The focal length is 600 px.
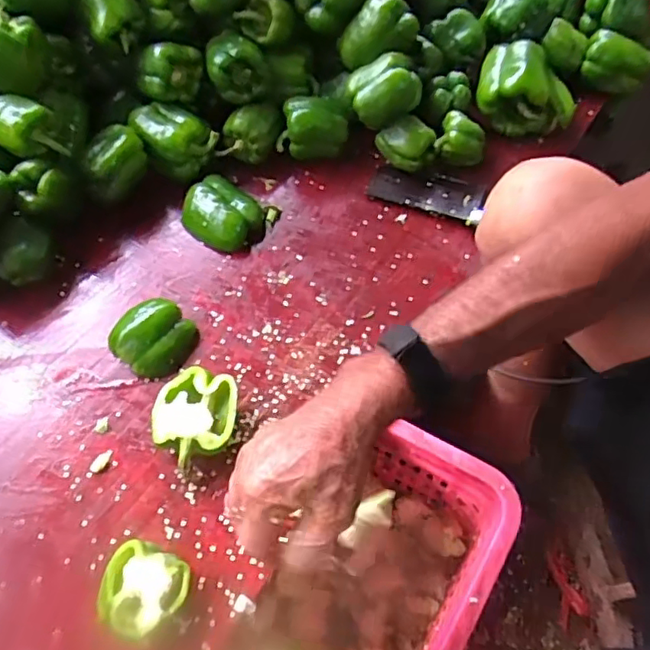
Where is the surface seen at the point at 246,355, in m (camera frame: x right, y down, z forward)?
(-0.080, 0.031, 0.608)

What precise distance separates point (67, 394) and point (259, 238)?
0.263 meters

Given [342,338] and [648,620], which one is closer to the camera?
[648,620]

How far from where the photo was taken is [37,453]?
1.835 ft

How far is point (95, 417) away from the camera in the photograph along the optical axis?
1.890 ft

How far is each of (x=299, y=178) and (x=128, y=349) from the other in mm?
298

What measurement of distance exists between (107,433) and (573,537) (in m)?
0.581

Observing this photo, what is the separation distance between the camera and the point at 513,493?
0.543 metres

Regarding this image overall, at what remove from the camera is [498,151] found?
0.739 metres

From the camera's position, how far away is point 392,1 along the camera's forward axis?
0.693 metres

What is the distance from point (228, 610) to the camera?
49.0 cm

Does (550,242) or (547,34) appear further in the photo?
(547,34)

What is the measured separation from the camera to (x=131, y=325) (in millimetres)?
587

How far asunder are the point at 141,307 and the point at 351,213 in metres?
0.262

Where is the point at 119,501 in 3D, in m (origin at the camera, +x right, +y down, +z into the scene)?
(-0.186, 0.160, 0.535)

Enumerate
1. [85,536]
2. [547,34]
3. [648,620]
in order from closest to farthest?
[648,620] < [85,536] < [547,34]

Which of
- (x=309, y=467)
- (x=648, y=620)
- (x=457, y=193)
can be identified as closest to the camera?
(x=309, y=467)

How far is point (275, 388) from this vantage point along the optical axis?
23.21 inches

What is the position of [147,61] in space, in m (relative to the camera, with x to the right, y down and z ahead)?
(-0.195, -0.288, 0.667)

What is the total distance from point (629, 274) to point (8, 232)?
58.6 centimetres

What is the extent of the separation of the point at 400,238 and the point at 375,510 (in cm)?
33.1

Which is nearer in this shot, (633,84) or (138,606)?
(138,606)

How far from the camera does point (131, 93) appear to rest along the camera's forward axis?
2.366ft
